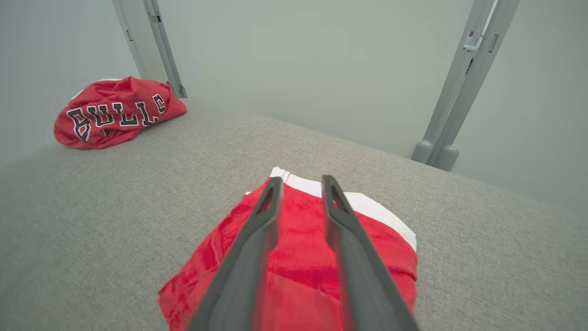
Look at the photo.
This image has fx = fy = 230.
What depth would a depth sensor at the camera report for point (x=177, y=229)? Roughly is fine. Reply in plain English. Point (x=177, y=229) appears at a camera distance of 21 cm.
What depth would a depth sensor at the camera report for point (x=110, y=202)? Roughly is fine. Reply in plain English. Point (x=110, y=202) appears at a camera distance of 24 cm.
What depth would a depth sensor at the camera report for point (x=228, y=70)? Roughly is fine. Reply in plain English. Point (x=228, y=70) appears at a camera distance of 72 cm.
What depth would a depth sensor at the camera report for point (x=222, y=169)? Roughly is fine. Reply in plain English. Point (x=222, y=169) appears at a camera distance of 28 cm.
What depth would a depth sensor at the camera report for point (x=506, y=127)? Roughly is fine. Reply in plain English. Point (x=506, y=127) appears at a camera distance of 44 cm.
What depth would a depth sensor at the camera report for point (x=81, y=43)? Roughly is fine. Reply in plain English. Point (x=81, y=43) appears at a camera distance of 60 cm.
Estimate the real-world distance between point (x=177, y=229) and point (x=110, y=202). Roughly is fine. Reply in plain English. Taking depth into account, point (x=177, y=229) and point (x=110, y=202) are 10 cm apart.
